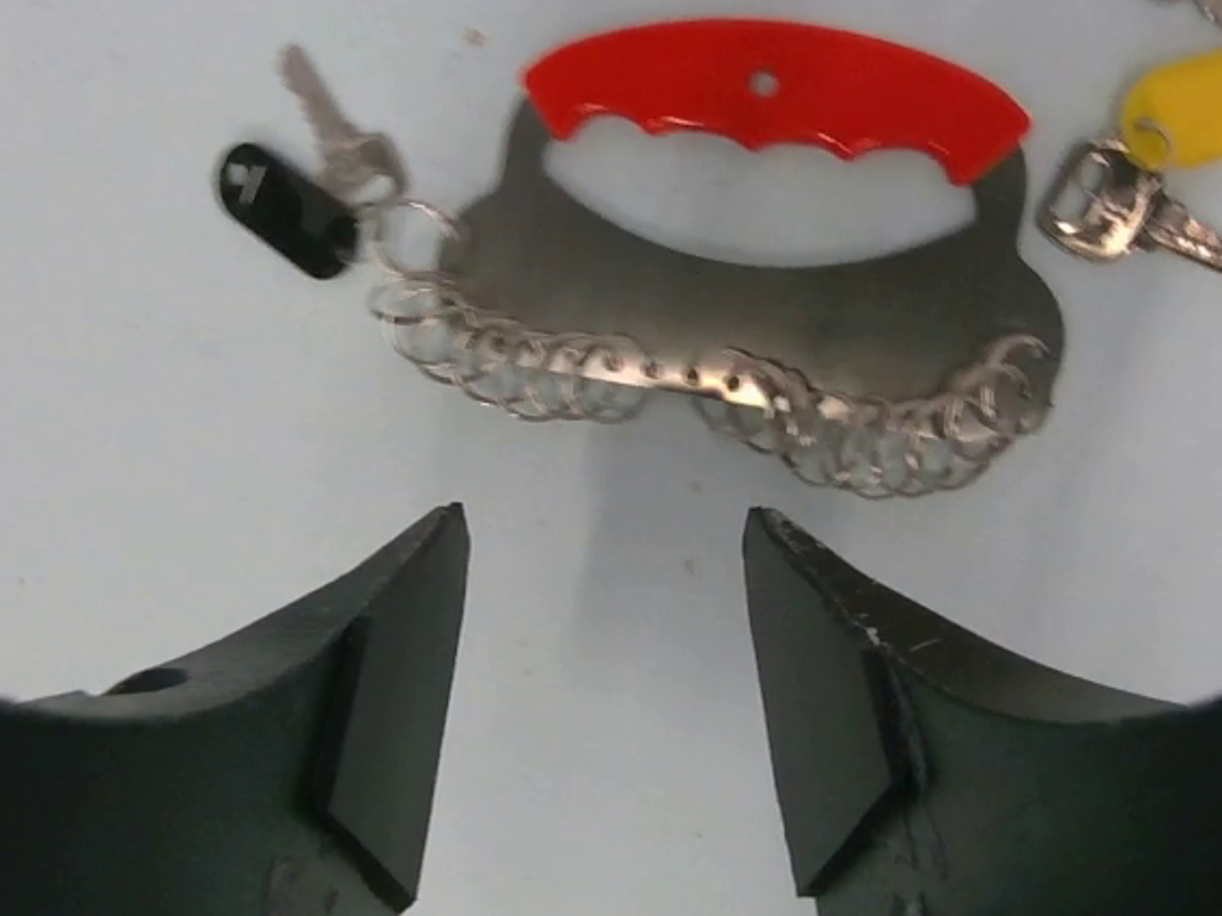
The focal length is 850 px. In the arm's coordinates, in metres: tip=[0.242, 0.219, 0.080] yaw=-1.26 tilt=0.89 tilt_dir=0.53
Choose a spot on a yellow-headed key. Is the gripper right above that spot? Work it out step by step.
Yellow-headed key: at (1212, 100)
Spot straight below the gripper: (672, 494)
Gap right in the picture ≈ 0.115 m
Gap up in the picture ≈ 0.085 m
Picture right, in the arm's axes = (cos(yaw), sin(yaw)) = (cos(-1.26), sin(-1.26)) = (0.306, -0.952)
Picture up, in the arm's axes = (-sin(yaw), cos(yaw)) = (0.952, 0.306)
Move = gap right × picture right + gap up × picture up = 0.115 × (0.306, -0.952) + 0.085 × (0.952, 0.306) = (0.116, -0.083) m
Target = tip + move = (0.242, 0.219) + (0.116, -0.083) = (0.358, 0.136) m
Length of the move = √(0.116² + (-0.083)²) = 0.143 m
Lined up (within 0.02 m)? 0.143 ≥ 0.02, so no
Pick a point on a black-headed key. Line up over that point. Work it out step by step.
Black-headed key: at (283, 205)
Spot straight below the gripper: (672, 494)
Gap right in the picture ≈ -0.104 m
Gap up in the picture ≈ 0.076 m
Picture right, in the arm's axes = (cos(yaw), sin(yaw)) = (cos(-1.26), sin(-1.26)) = (0.306, -0.952)
Picture up, in the arm's axes = (-sin(yaw), cos(yaw)) = (0.952, 0.306)
Move = gap right × picture right + gap up × picture up = -0.104 × (0.306, -0.952) + 0.076 × (0.952, 0.306) = (0.041, 0.122) m
Target = tip + move = (0.242, 0.219) + (0.041, 0.122) = (0.283, 0.341) m
Length of the move = √(0.041² + 0.122²) = 0.129 m
Lined up before the move (within 0.02 m)? 0.129 ≥ 0.02, so no
